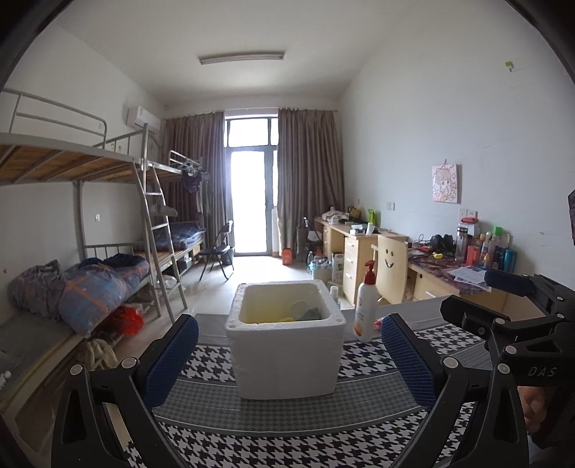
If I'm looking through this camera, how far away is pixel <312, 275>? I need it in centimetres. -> I'd say 291.2 cm.
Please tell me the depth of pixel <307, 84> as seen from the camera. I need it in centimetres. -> About 296.6 cm from the camera.
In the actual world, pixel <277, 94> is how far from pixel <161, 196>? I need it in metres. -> I'd say 2.963 m.
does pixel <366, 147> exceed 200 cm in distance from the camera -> Yep
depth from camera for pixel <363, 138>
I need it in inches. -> About 107.7 in from the camera.
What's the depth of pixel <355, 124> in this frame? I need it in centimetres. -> I'd say 291.3 cm.
